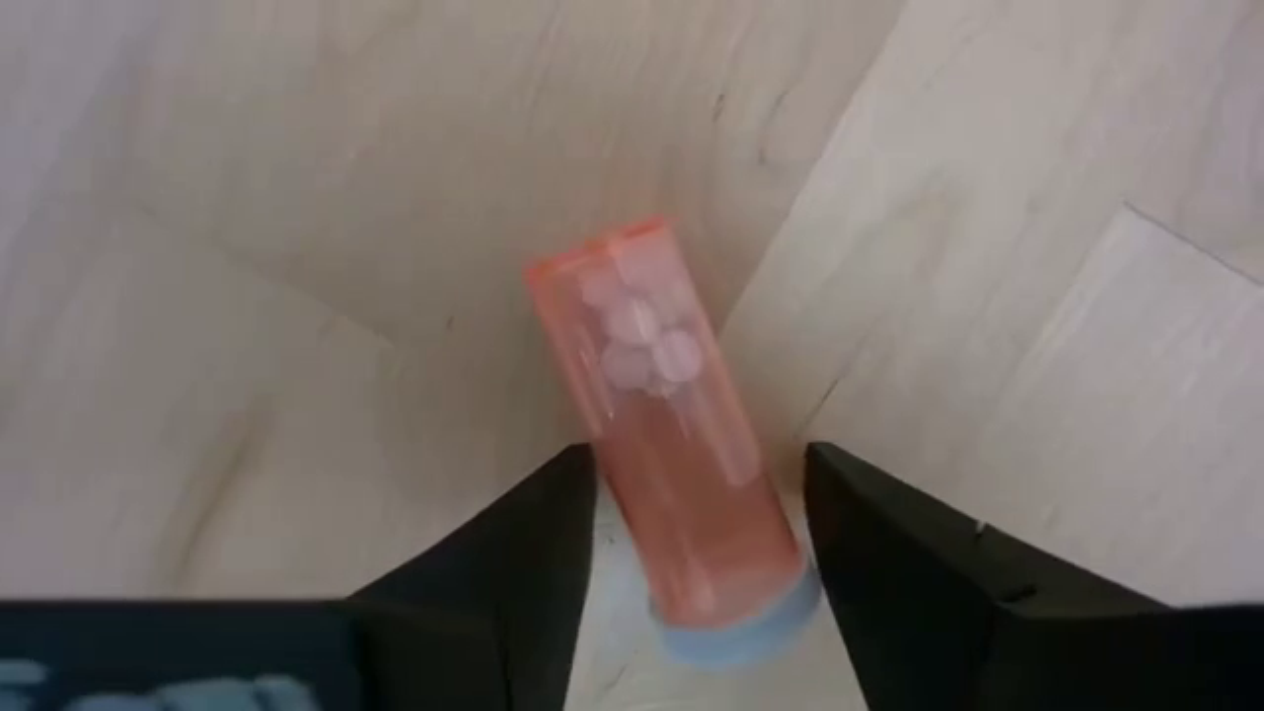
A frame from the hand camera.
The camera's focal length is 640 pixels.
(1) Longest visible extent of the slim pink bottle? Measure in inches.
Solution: approximately 2.5 inches
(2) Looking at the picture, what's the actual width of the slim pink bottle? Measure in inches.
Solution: approximately 0.8 inches
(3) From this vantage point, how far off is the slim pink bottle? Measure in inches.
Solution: approximately 3.5 inches
